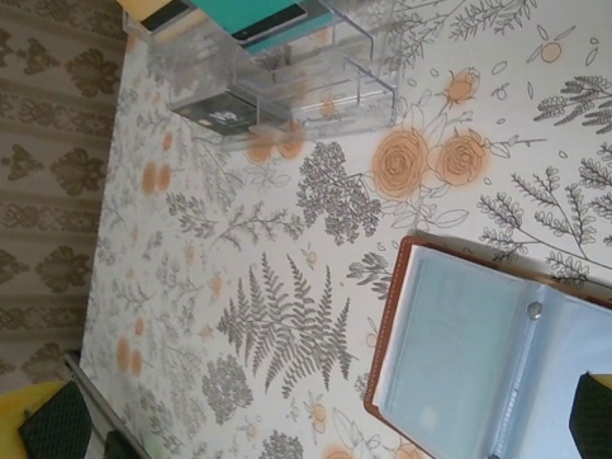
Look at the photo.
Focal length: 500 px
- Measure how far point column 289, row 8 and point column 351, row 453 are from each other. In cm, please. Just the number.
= 25.6
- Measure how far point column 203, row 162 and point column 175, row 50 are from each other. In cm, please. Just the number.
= 12.3
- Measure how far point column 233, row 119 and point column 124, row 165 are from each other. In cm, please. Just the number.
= 31.1
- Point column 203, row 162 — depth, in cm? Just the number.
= 46.5
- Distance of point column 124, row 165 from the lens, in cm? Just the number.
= 62.3
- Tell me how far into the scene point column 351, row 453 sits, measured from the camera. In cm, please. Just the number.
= 29.7
